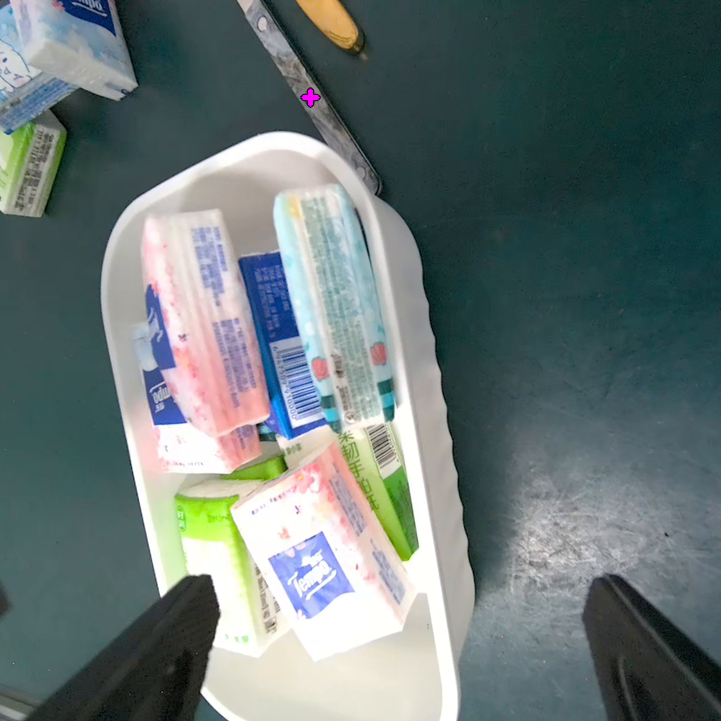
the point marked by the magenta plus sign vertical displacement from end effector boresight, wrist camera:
Up: 10.7cm.
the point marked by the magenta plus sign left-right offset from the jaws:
Left: 4.6cm.
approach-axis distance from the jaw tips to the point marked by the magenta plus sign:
18.8cm.
